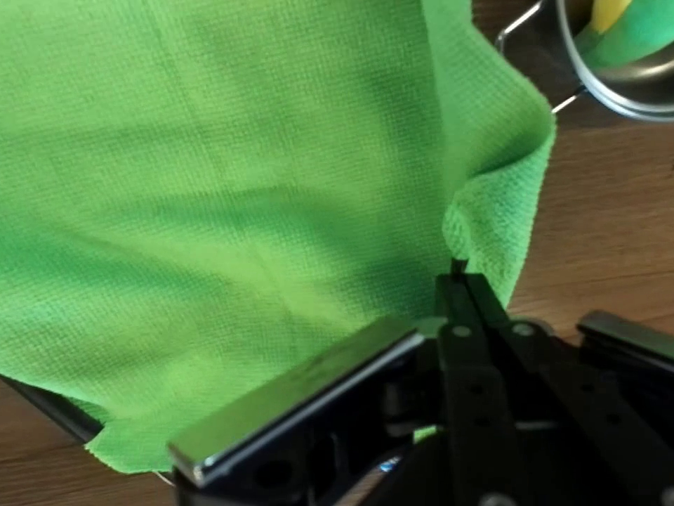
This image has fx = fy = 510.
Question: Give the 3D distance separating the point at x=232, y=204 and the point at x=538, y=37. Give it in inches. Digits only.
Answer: 5.0

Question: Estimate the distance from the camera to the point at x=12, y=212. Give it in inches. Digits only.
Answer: 7.5

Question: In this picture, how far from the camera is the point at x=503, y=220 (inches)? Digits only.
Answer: 6.2

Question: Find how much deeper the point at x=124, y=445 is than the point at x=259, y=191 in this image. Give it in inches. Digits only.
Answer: 1.4

